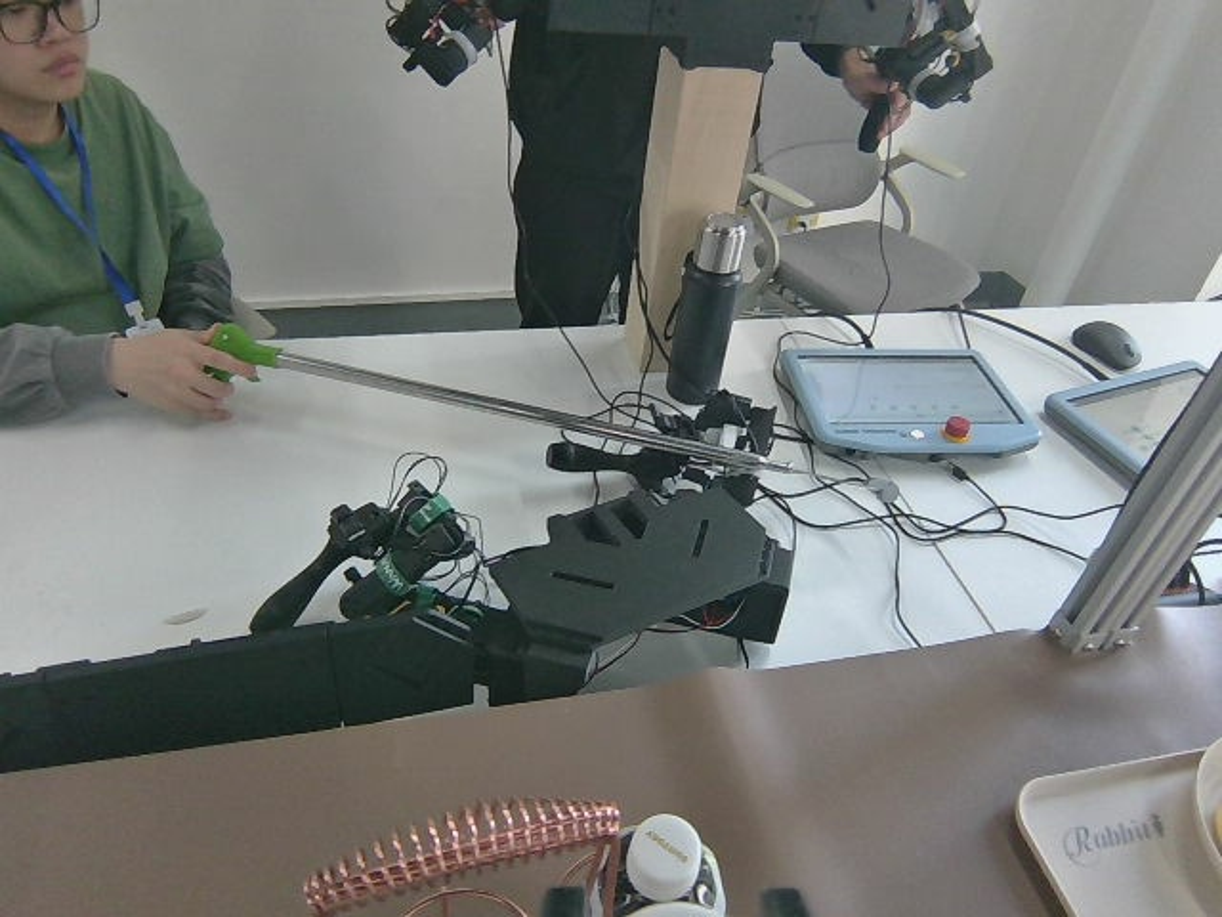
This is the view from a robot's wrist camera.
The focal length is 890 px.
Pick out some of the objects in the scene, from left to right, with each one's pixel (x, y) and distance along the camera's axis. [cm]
- blue lanyard: [125, 293]; 119.1 cm
- dark thermos bottle: [711, 281]; 103.5 cm
- black computer mouse: [1110, 344]; 129.7 cm
- beige rectangular tray: [1119, 839]; 61.3 cm
- white bowl: [1209, 772]; 65.5 cm

